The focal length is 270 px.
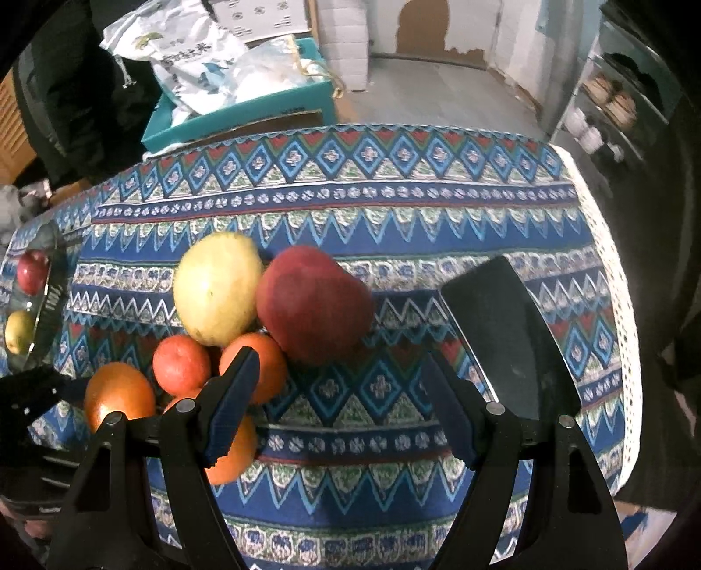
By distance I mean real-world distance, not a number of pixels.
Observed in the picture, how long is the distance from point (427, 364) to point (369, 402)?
92 mm

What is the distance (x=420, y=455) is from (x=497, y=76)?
1801 mm

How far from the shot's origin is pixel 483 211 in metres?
0.225

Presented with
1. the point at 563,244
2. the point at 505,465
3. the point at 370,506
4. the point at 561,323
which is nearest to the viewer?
the point at 505,465

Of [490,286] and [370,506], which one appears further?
[490,286]

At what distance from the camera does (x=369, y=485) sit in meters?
0.143

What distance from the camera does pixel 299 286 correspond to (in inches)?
5.58

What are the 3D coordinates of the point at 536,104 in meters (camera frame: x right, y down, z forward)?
(1.028, -0.931, 0.880)

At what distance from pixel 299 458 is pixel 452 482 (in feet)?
0.360

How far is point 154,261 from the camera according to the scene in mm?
223

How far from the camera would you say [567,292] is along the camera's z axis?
7.07 inches

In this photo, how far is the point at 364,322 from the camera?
153 millimetres

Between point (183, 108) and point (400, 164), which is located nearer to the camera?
point (400, 164)

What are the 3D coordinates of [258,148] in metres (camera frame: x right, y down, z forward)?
(-0.083, -0.140, 0.248)

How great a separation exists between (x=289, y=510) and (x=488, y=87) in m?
1.656

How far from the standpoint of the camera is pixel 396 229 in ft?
0.744

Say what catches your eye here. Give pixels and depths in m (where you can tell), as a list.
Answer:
- yellowish fruit (19, 331)
- teal box (245, 114): 0.362 m
- orange (231, 456)
- glass dish (52, 298)
- red apple (30, 272)

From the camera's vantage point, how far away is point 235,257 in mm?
162
